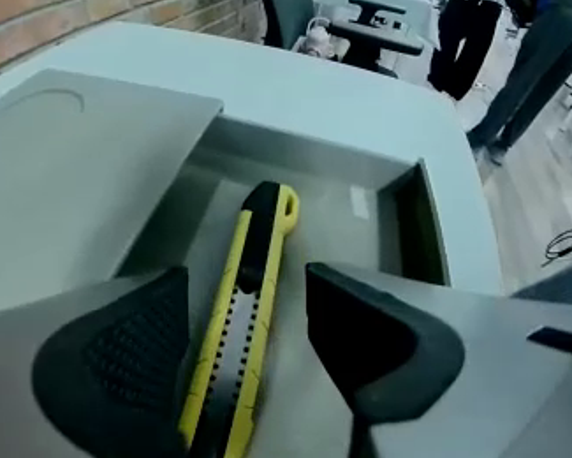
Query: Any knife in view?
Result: Yes
